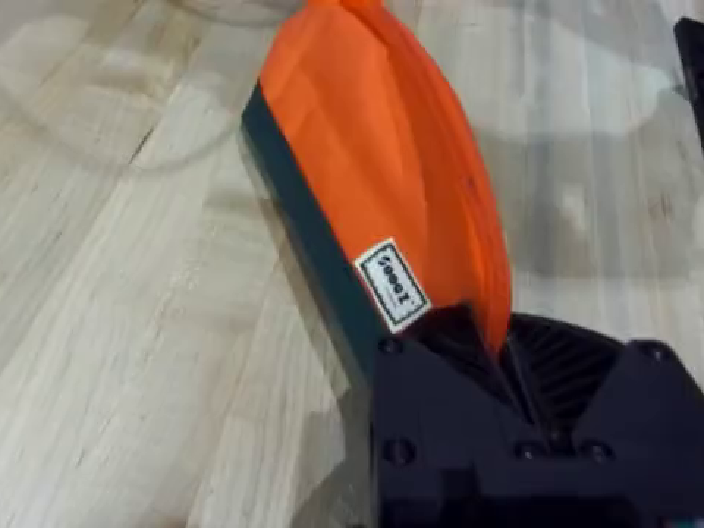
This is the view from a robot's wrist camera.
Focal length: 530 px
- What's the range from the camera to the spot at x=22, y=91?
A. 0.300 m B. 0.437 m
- A
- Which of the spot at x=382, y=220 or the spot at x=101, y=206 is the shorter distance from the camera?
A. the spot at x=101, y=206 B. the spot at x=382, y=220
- B
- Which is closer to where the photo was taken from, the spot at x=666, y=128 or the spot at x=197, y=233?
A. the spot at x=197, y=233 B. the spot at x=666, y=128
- A
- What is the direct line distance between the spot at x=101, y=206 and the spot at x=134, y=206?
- 0.015 m
